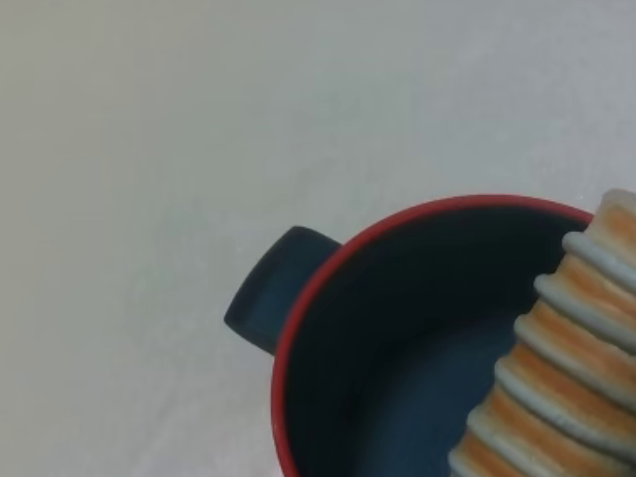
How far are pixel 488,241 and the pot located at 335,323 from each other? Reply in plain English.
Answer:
The vector from pixel 488,241 to the pot located at 335,323 has a length of 0.064 m.
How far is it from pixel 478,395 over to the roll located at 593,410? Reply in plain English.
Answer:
distance from pixel 478,395 to the roll located at 593,410 is roughly 0.083 m
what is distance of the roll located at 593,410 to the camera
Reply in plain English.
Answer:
Along the camera's viewing axis, the roll located at 593,410 is 0.298 m out.
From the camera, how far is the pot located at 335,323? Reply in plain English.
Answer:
The camera is separated from the pot located at 335,323 by 0.348 m.
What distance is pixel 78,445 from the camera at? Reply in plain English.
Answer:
The distance from the camera to pixel 78,445 comes out to 0.377 m.
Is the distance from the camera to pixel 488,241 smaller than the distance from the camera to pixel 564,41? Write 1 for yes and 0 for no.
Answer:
1
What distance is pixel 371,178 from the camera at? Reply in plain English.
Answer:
The z-distance from the camera to pixel 371,178 is 0.437 m.
